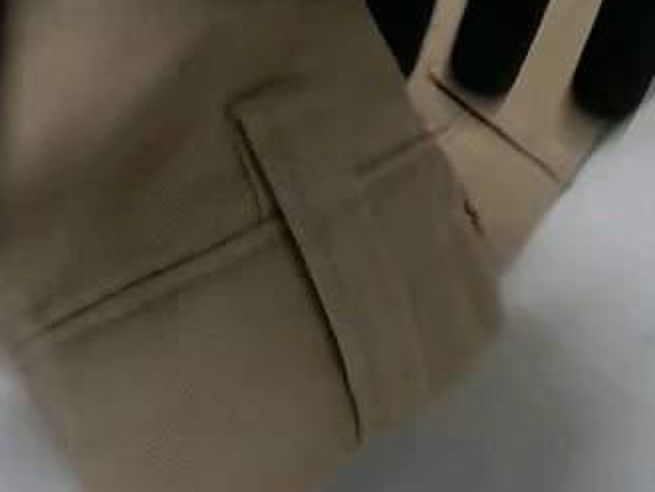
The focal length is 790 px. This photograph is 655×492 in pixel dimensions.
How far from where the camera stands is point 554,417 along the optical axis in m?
0.174

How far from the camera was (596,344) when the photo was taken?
7.59 inches

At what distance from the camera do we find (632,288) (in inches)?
8.47

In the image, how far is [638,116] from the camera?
0.314 meters

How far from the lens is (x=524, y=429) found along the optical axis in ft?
0.569

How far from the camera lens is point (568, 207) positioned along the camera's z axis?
0.794ft

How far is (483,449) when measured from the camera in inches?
6.72

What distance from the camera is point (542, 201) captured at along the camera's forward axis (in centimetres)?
24.2

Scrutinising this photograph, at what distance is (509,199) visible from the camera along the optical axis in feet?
0.787
